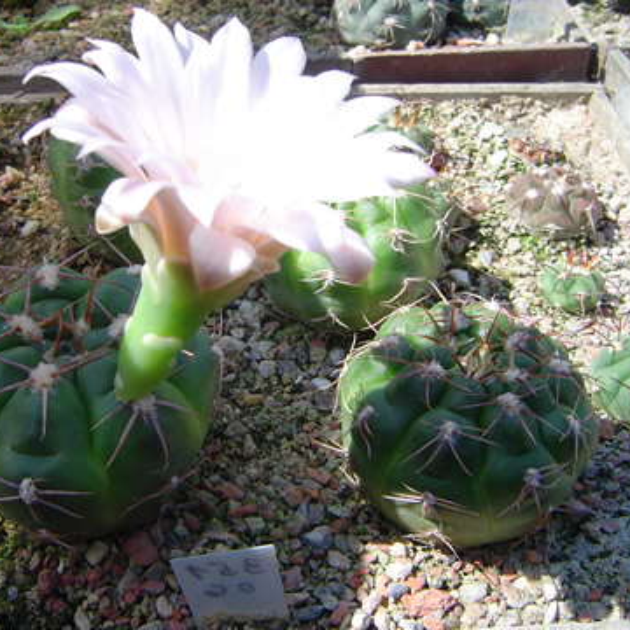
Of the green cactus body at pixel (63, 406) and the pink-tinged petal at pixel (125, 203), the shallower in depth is the pink-tinged petal.
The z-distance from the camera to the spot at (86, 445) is 24.6cm.
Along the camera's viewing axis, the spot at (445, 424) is 25.6cm out.
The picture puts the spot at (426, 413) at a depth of 26.2cm.
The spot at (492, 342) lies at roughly 27.5cm from the camera.
